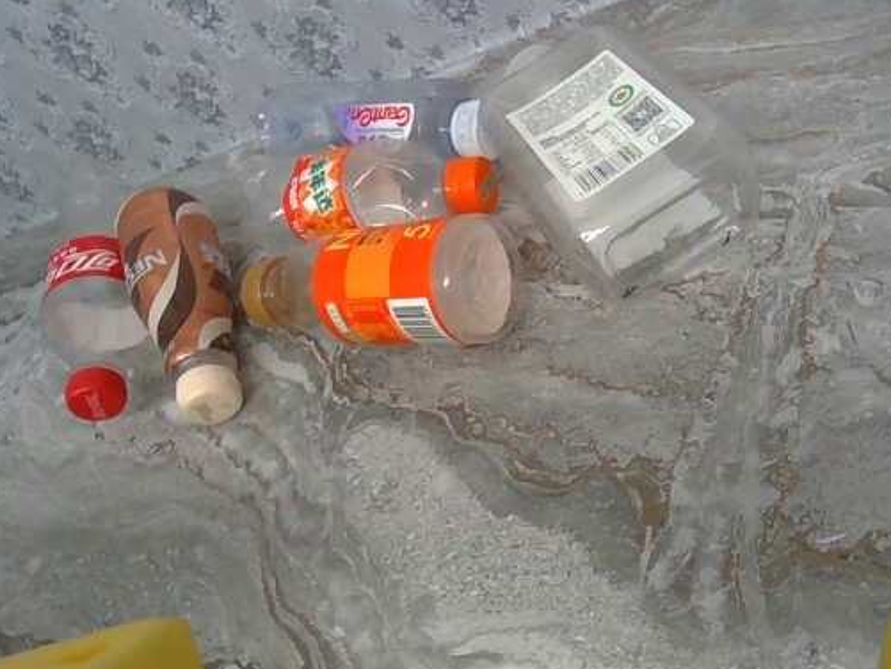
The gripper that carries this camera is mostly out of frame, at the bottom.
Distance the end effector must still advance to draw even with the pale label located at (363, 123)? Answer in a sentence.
The approach-axis offset between the TCP and the pale label located at (363, 123) is 357 millimeters.

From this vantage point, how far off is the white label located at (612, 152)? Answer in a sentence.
The scene depth at the white label located at (612, 152) is 301 millimeters.

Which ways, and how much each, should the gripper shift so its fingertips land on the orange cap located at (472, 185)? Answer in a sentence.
The three-part move needed to put the fingertips on the orange cap located at (472, 185) is 31 millimeters left, 12 millimeters up and 292 millimeters forward.

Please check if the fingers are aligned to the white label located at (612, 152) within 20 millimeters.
no

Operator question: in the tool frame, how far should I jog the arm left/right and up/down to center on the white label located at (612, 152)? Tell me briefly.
It's 34 millimeters right and 34 millimeters up.

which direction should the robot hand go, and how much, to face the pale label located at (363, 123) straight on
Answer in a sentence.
In the plane at right angles to the fingers, the tool must move to align with the pale label located at (363, 123) by 98 millimeters left and 37 millimeters up.

